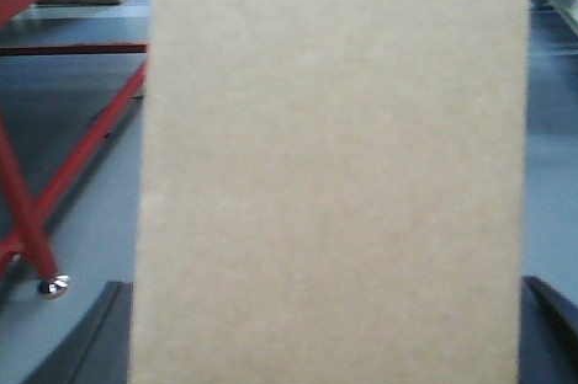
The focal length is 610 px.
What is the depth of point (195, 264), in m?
0.075
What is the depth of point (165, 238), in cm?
7.5
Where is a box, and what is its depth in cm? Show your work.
Pixel: (334, 124)
Endpoints: (141, 167), (522, 179)
Size in the image = sqrt((522 - 141)^2 + (179 - 167)^2) = 381 px
Real size ≈ 4.7 cm
Depth = focal length * real size / size in the image = 610 * 4.7 / 381 = 7.5 cm
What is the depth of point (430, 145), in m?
0.075
